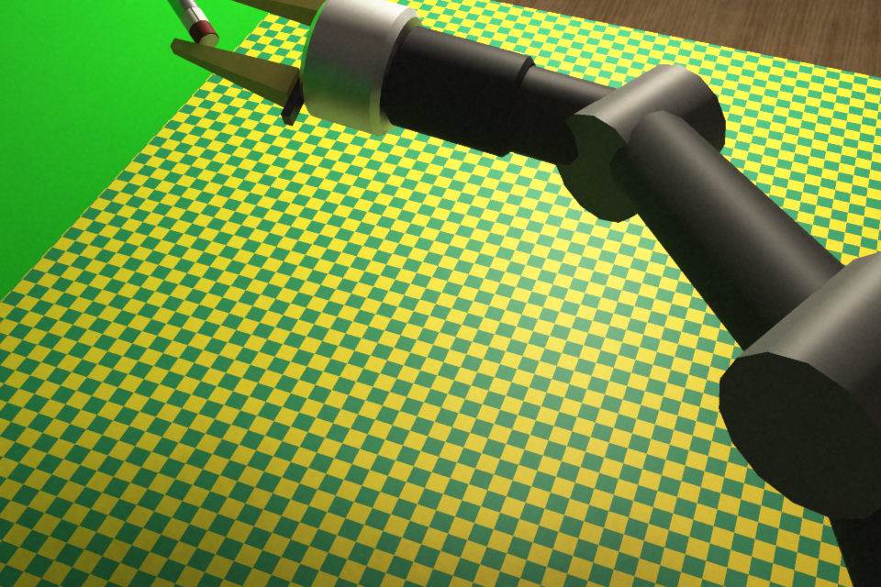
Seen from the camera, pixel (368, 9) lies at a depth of 56.8 cm.
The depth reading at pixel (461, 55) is 56.0 cm.
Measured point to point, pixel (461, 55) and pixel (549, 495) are 27.1 cm apart.
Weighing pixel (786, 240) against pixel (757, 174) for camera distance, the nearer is pixel (786, 240).
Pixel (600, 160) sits 54.3 cm from the camera.
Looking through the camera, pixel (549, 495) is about 62.3 cm away.
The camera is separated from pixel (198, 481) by 63.0 cm.
